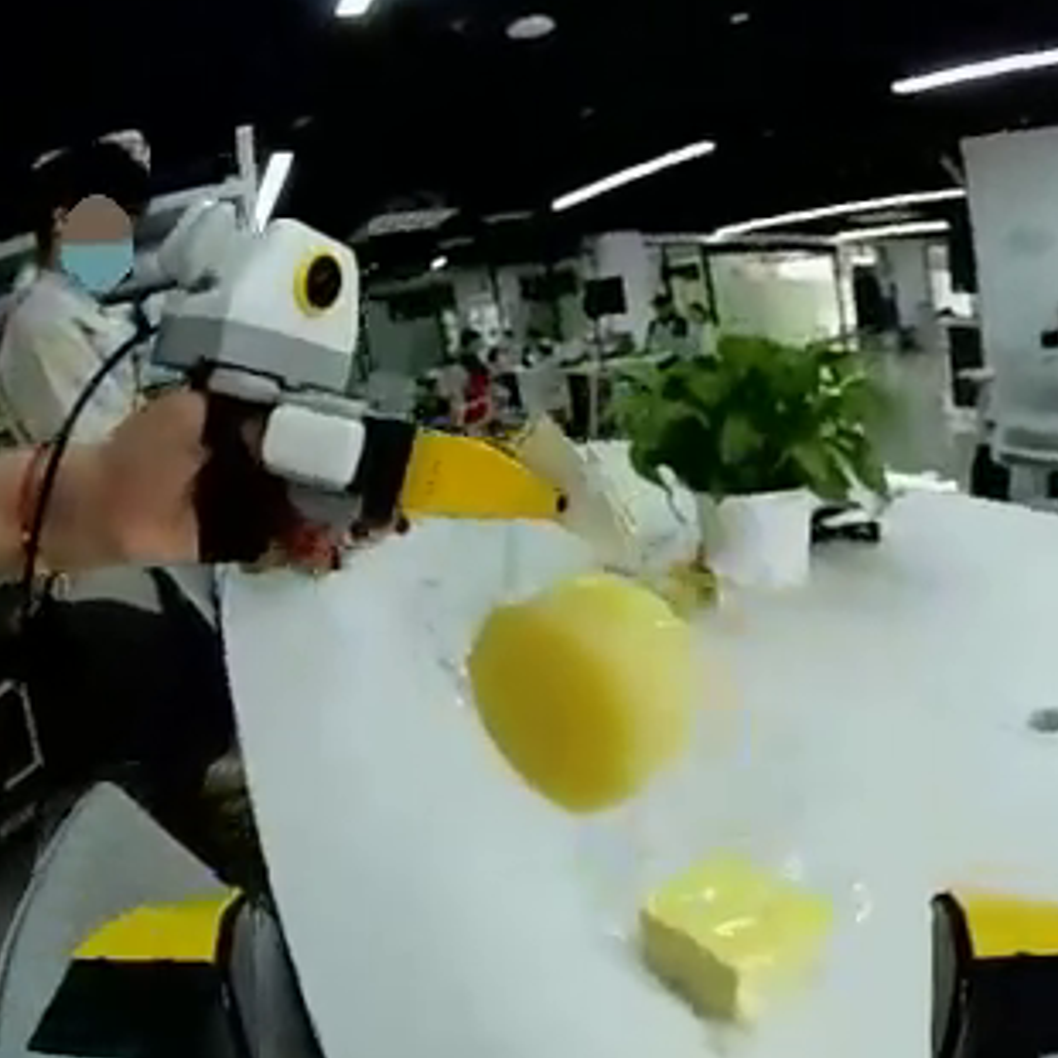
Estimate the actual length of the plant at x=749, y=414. Best guess, 12.8 inches.
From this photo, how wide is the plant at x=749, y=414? It measures about 7.2 inches.
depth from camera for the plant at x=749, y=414 About 31.7 inches from the camera.
